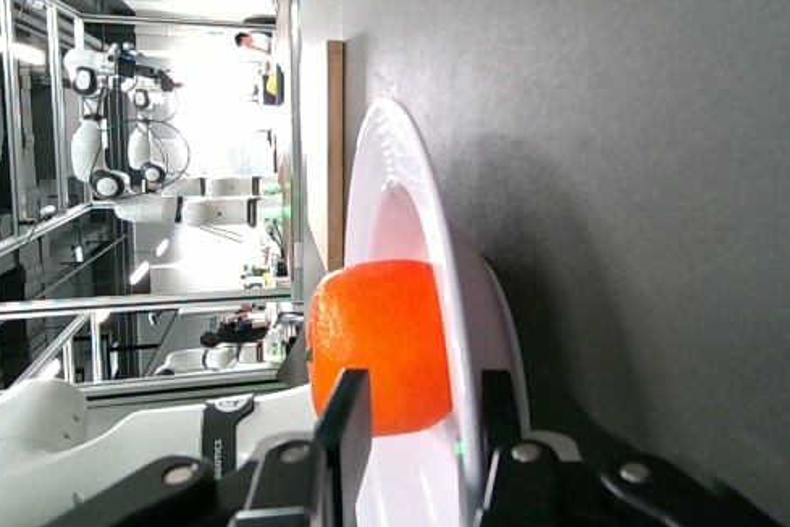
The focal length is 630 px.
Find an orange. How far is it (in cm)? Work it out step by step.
Pixel: (375, 317)
Edges: (365, 264), (386, 434)
Size in the image = sqrt((386 - 365)**2 + (434 - 264)**2) = 171 px
Physical size ~ 5.6 cm
Distance = focal length * physical size / size in the image = 630 * 5.6 / 171 = 20.6 cm
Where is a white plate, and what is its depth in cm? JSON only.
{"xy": [422, 487], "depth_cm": 26.0}
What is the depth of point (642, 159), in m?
0.13
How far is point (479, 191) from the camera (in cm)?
22.8
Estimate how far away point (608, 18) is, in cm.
14.2
